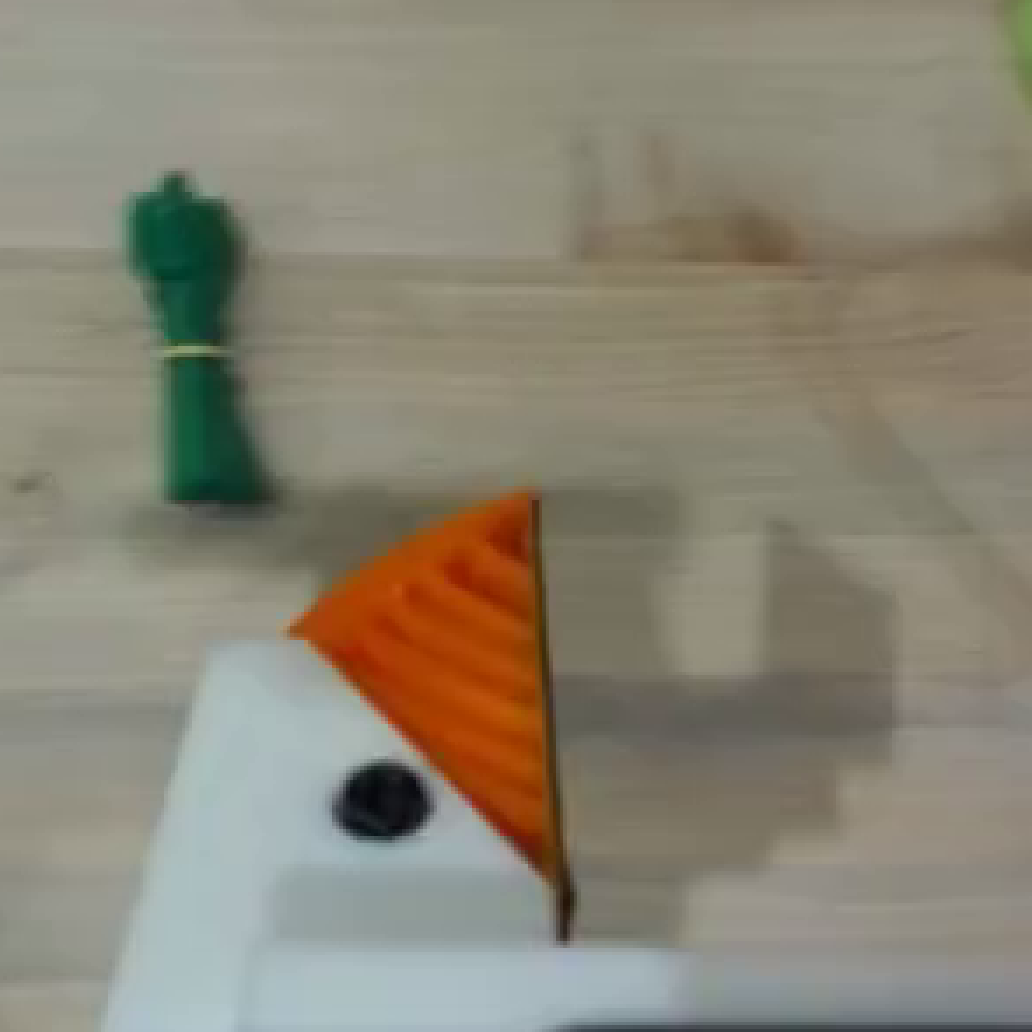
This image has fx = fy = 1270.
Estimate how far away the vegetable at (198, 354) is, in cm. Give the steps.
Actual size ≈ 10.2 cm
Edges: (176, 172), (217, 505)
Size in the image = sqrt((217 - 176)^2 + (505 - 172)^2) = 336 px
Depth = focal length * actual size / size in the image = 1270 * 10.2 / 336 = 38.6 cm
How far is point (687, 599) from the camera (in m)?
0.42
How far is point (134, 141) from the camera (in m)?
0.41
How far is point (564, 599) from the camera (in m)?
0.41
